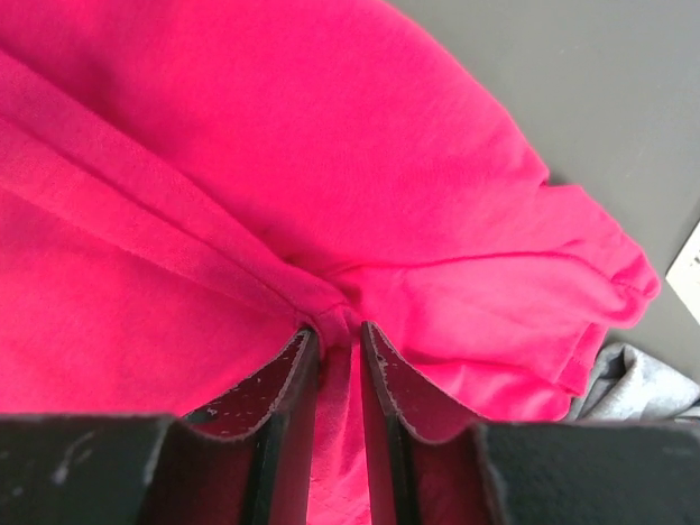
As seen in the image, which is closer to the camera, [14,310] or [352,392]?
[14,310]

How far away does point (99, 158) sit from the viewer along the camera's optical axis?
0.360ft

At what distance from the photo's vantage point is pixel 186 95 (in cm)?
11.9

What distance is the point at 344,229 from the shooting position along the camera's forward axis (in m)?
0.15

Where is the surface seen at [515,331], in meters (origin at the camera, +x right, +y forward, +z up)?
(0.084, 0.223, -0.035)

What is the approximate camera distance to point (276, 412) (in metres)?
0.07

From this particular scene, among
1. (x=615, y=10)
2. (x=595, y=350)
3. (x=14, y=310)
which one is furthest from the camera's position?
(x=595, y=350)

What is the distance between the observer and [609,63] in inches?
8.08

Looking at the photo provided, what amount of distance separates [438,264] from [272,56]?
0.312 ft

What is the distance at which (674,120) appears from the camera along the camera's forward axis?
0.25m

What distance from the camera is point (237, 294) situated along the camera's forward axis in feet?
0.45

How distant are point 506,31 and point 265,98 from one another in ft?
0.34

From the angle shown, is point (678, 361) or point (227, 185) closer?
point (227, 185)

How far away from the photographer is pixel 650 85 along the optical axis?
0.23 m

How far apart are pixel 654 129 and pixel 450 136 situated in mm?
163

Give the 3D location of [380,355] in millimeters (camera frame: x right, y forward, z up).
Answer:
(8, 108, -23)

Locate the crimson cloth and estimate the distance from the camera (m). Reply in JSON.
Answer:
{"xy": [329, 163], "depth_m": 0.144}

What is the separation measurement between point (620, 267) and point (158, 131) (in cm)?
23.5
